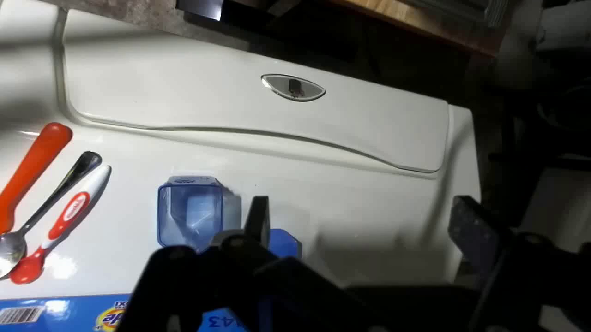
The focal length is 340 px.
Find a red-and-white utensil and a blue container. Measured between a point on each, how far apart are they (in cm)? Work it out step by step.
Red-and-white utensil: at (25, 273), depth ≈ 38.9 cm
Blue container: at (189, 194), depth ≈ 41.6 cm
Offset in the image plane ≈ 20.0 cm
Depth offset = 41.6 - 38.9 = 2.7 cm
Straight-line distance = √(offset in the image plane² + depth offset²) = √(20.0² + 2.7²) = 20.2 cm
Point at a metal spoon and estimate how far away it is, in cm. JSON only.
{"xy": [13, 245], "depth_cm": 37.7}
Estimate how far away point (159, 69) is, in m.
0.42
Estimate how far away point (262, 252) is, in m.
0.11
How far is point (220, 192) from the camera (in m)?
0.43
